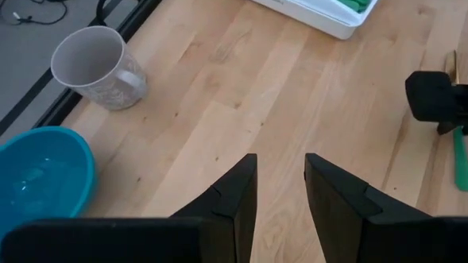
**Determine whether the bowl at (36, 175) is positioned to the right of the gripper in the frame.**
no

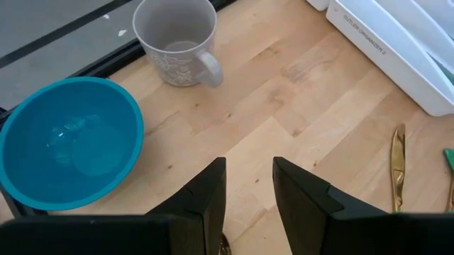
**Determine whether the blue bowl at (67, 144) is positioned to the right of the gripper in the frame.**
no

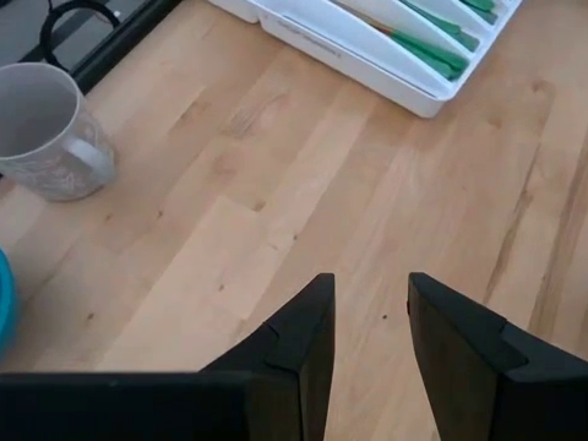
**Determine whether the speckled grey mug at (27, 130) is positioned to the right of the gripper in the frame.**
no

